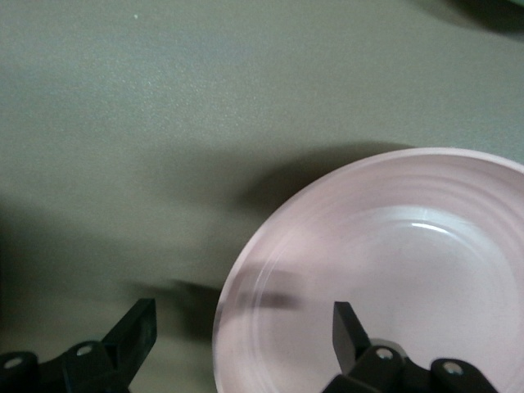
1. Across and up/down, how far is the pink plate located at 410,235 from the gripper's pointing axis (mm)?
It's 87 mm right and 43 mm up.
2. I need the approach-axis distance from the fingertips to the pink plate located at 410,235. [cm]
About 0.7 cm.
